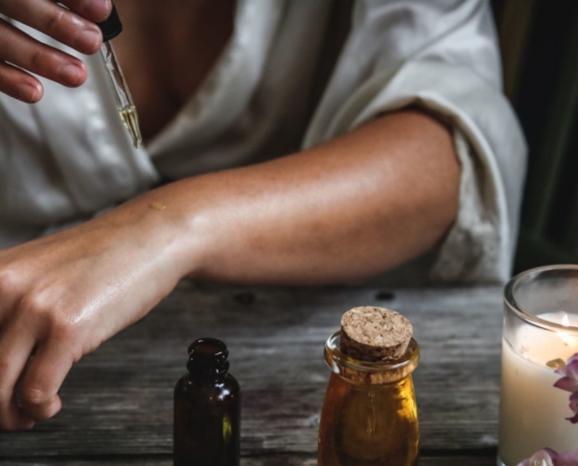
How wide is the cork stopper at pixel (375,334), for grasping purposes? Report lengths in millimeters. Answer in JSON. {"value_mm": 30}
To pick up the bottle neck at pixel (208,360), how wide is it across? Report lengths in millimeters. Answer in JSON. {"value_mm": 18}
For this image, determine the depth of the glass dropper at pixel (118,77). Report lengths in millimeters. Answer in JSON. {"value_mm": 589}
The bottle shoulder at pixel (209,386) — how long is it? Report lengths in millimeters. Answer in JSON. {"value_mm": 29}
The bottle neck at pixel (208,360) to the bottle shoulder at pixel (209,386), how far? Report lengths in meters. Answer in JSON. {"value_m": 0.015}
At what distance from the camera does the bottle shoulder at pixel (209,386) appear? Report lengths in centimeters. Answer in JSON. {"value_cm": 53.3}
